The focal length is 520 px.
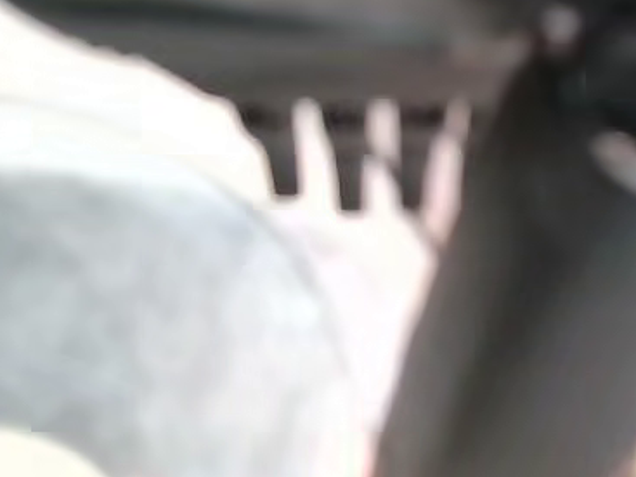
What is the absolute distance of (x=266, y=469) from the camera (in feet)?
1.295

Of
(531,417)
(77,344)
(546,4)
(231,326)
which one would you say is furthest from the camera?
(231,326)

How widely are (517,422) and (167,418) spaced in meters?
0.279

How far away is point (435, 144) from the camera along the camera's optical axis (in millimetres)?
129

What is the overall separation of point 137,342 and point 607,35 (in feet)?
0.921

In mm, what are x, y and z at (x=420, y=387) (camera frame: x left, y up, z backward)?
(-16, -23, -79)

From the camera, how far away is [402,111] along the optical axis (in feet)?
0.326

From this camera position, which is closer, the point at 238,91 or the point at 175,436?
the point at 238,91

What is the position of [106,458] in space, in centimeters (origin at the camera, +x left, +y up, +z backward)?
(10.5, -11.1, -27.8)

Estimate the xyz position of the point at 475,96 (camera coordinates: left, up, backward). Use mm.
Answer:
(-19, 17, -61)

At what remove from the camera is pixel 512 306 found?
0.058 m

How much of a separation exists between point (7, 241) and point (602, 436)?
0.753ft

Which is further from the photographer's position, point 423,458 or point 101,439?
point 101,439

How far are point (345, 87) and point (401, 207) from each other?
0.096 metres

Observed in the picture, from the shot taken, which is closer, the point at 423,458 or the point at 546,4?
the point at 546,4

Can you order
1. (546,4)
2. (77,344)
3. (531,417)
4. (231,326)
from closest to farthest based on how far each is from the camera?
(546,4), (531,417), (77,344), (231,326)

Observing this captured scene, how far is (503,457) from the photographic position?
77mm

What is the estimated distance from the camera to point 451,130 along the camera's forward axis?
0.111 metres

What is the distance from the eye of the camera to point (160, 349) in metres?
0.304

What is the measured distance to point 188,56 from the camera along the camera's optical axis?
6.5 centimetres

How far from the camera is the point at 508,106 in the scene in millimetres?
55

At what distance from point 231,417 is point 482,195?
0.338 m

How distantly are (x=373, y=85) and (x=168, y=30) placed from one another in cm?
2.4
